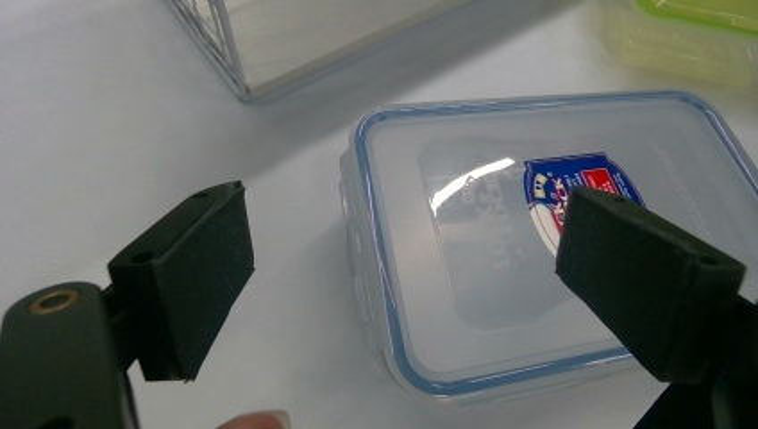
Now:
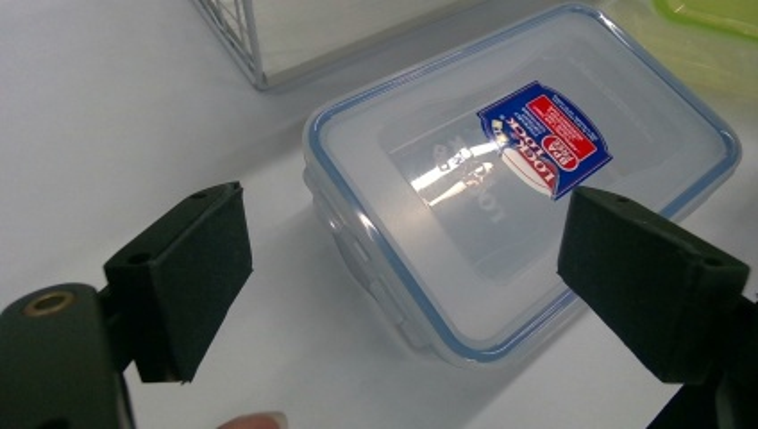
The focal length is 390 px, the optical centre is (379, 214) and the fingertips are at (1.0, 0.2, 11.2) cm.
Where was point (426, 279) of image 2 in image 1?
[403, 303]
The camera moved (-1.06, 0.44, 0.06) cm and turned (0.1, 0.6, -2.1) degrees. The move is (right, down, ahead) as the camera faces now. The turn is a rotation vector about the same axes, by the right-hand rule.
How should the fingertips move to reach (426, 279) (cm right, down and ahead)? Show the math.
Same point in image 1: (403, 303)
Lens distortion: small
Without the rotation = (403, 303) rotated by (-0.1, -0.6, 2.1) degrees = (396, 304)
Disparity in x = 396 - 426 = -30 px
Pixels from centre = 396 - 379 = 17 px
Depth = (focal length * move right - pixels from centre * move ahead) / disparity = (390 * (-1.06) - 17 * 0.06) / (-30) = (-413.4 - 1.02) / (-30) = -414.42 / (-30) = 13.8 cm
Right of the camera = (x - centre x) * depth / focal length = (426 - 379) * 13.8 / 390 = 1.7 cm
Down from the camera = (y - centre y) * depth / focal length = (279 - 214) * 13.8 / 390 = 2.3 cm
Offset = (right, down, depth) - fingertips = (1.7, 2.3, 13.8) - (1.0, 0.2, 11.2) = (0.7, 2.1, 2.6) cm
Would the fingertips close on that exact spot? no
